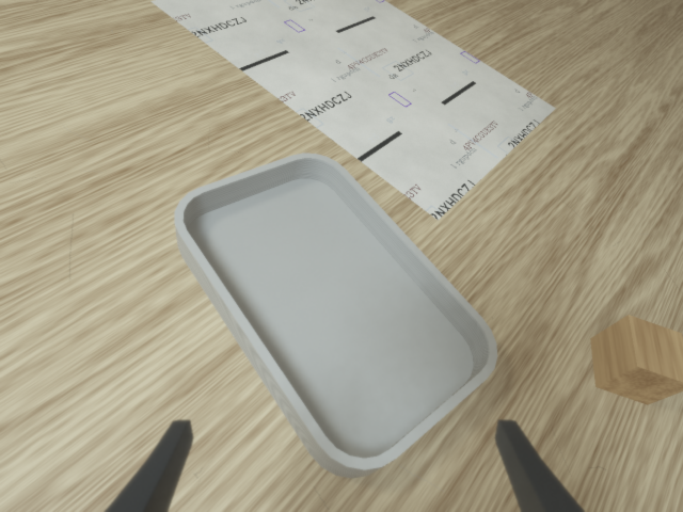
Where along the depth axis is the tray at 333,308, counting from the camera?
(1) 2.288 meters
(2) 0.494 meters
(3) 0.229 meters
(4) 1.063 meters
3
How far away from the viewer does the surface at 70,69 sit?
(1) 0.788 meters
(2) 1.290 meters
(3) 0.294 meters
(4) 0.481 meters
3
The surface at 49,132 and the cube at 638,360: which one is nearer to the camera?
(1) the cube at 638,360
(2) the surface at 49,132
1
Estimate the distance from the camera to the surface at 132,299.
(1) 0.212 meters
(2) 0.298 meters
1
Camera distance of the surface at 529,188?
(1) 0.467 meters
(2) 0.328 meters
2
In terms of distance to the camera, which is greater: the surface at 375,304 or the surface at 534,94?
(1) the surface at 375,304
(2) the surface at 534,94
2
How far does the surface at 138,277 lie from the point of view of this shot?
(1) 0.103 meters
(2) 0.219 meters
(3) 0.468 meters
2
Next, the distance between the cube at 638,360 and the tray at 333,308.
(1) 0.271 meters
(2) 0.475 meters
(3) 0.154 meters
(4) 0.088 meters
3
